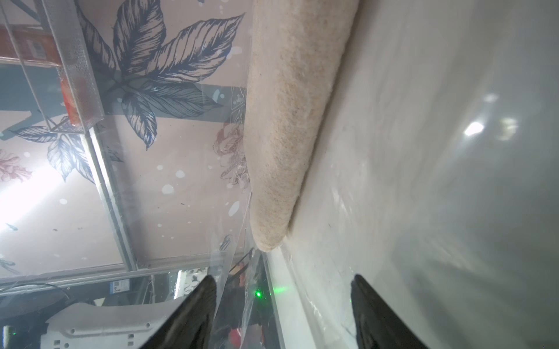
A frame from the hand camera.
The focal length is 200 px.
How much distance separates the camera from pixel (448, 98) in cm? 7.3
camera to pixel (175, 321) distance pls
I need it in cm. 6.4
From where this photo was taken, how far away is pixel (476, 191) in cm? 6.6
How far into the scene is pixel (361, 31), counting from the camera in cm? 11.7
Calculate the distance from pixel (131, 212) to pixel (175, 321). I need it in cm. 66.5
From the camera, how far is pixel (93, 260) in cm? 62.5
